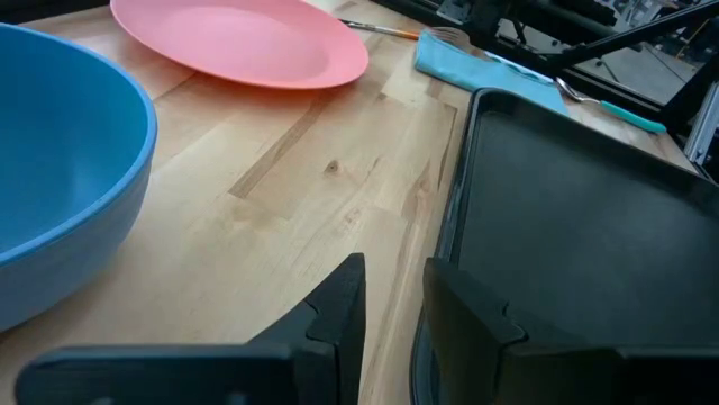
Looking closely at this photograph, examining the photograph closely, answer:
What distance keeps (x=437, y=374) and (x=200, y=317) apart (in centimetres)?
11.4

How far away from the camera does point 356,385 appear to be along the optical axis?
0.278ft

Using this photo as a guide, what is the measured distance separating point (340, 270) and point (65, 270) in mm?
101

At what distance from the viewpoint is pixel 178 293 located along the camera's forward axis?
0.175m

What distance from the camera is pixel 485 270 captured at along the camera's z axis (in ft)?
0.814

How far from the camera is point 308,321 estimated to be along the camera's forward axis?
66 millimetres

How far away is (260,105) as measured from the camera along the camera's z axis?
29.0 cm

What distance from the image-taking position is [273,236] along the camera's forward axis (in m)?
0.211

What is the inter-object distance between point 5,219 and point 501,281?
0.279m

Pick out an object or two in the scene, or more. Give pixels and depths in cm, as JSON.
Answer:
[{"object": "bowl", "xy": [56, 169], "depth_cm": 18.6}]

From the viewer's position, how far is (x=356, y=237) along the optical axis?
0.741ft

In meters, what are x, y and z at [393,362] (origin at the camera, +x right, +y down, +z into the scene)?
(0.015, 0.078, 0.180)

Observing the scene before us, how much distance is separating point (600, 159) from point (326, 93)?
0.319m

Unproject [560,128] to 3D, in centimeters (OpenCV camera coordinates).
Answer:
(22.6, -8.9, 41.5)

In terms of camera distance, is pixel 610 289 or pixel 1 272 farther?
pixel 610 289

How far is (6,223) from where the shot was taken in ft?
0.566

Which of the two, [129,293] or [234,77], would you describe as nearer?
[129,293]

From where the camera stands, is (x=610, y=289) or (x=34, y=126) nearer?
(x=34, y=126)
